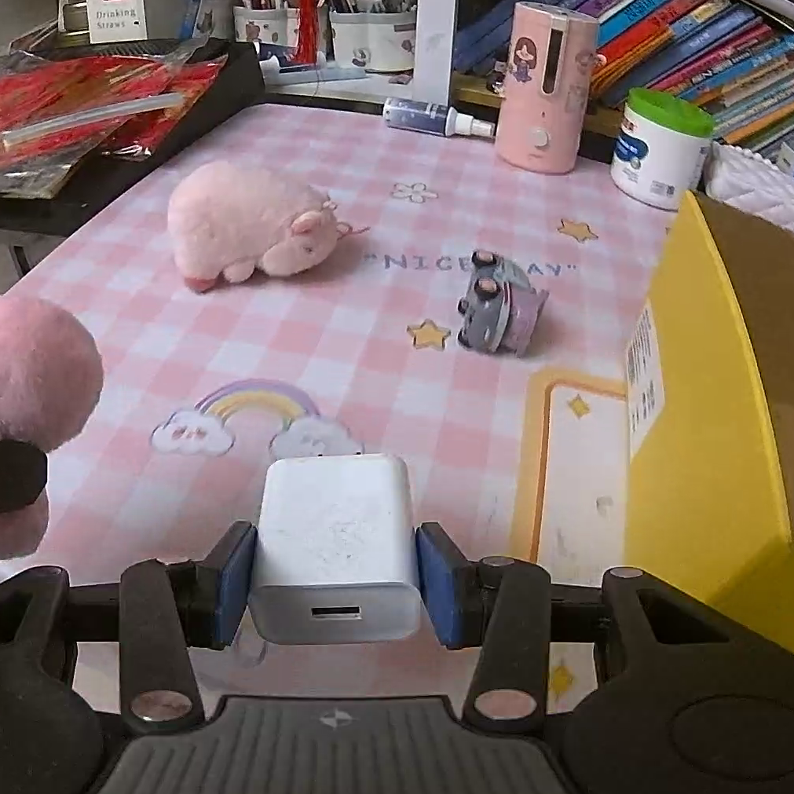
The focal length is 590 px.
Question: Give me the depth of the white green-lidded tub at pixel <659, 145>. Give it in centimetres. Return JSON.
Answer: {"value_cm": 45.2}

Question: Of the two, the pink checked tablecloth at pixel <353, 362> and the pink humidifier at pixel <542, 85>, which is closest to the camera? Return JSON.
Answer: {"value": "pink checked tablecloth"}

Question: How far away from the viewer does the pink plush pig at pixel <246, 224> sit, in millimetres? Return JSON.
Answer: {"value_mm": 346}

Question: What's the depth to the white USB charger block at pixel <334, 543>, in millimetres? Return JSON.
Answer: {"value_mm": 131}

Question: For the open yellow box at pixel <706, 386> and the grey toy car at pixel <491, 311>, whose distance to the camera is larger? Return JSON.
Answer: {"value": "grey toy car"}

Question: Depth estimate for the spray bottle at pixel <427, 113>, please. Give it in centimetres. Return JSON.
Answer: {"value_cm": 56.8}

